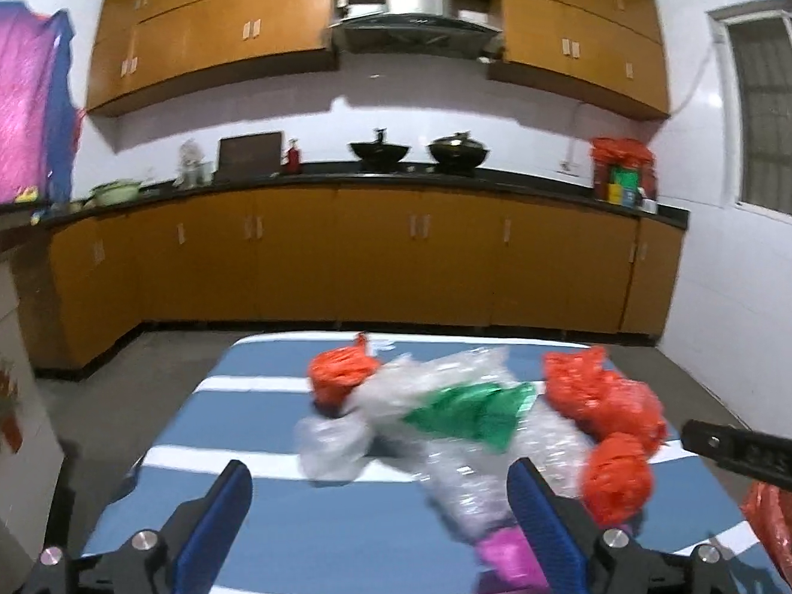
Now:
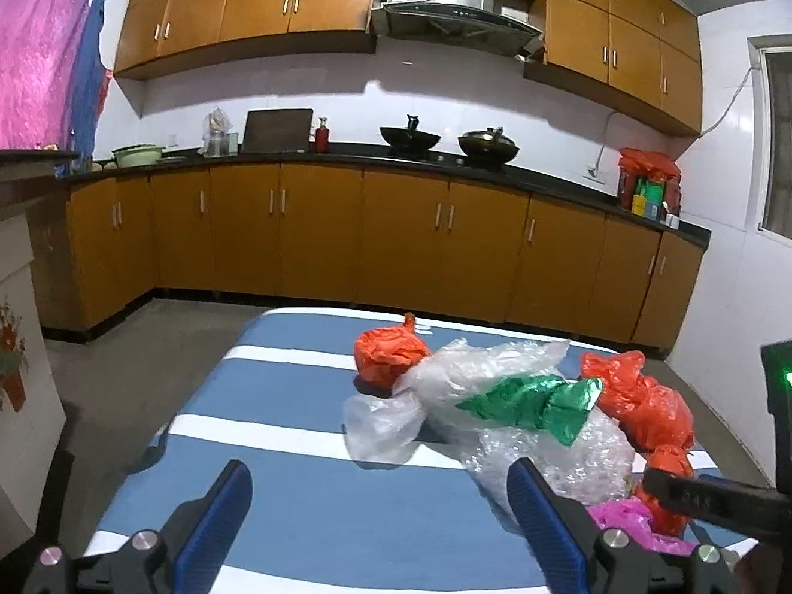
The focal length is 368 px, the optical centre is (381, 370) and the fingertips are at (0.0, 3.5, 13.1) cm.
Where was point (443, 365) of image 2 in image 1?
[384, 382]
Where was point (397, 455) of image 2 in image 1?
[347, 472]
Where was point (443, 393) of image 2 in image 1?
[384, 409]
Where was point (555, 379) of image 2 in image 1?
[492, 387]
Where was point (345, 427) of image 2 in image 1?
[297, 448]
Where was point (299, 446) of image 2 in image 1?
[260, 468]
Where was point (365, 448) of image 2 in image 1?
[316, 467]
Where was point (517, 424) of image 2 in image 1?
[455, 435]
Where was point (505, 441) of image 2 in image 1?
[446, 452]
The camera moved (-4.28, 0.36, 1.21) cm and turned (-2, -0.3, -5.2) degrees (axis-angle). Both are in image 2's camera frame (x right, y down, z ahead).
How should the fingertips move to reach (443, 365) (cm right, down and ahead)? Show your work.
Match in image 1: (384, 382)
Lens distortion: small
Corrected for the turn = (384, 382) rotated by (2, 0.3, 5.2) degrees = (385, 369)
Parallax in x = 385 − 443 = -58 px
Pixels from centre = 385 − 381 = 4 px
Depth = (focal length × move right − pixels from centre × move ahead) / parallax = (368 × (-4.28) − 4 × 1.21) / (-58) = (-1575.04 − 4.84) / (-58) = -1579.88 / (-58) = 27.2 cm
Right of the camera = (x − centre x) × depth / focal length = (443 − 381) × 27.2 / 368 = 4.6 cm
Down from the camera = (y − centre y) × depth / focal length = (365 − 370) × 27.2 / 368 = -0.4 cm
Offset = (right, down, depth) − fingertips = (4.6, -0.4, 27.2) − (0.0, 3.5, 13.1) = (4.6, -3.9, 14.1) cm
Between the fingers? no
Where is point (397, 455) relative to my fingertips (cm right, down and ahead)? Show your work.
Match in image 1: (347, 472)
Lens distortion: small
Corrected for the turn = (347, 472) rotated by (2, 0.3, 5.2) degrees = (341, 455)
Parallax in x = 341 − 397 = -56 px
Pixels from centre = 341 − 381 = -40 px
Depth = (focal length × move right − pixels from centre × move ahead) / parallax = (368 × (-4.28) − (-40) × 1.21) / (-56) = (-1575.04 − (-48.4)) / (-56) = -1526.64 / (-56) = 27.3 cm
Right of the camera = (x − centre x) × depth / focal length = (397 − 381) × 27.3 / 368 = 1.2 cm
Down from the camera = (y − centre y) × depth / focal length = (455 − 370) × 27.3 / 368 = 6.3 cm
Offset = (right, down, depth) − fingertips = (1.2, 6.3, 27.3) − (0.0, 3.5, 13.1) = (1.2, 2.8, 14.2) cm
Between the fingers? no
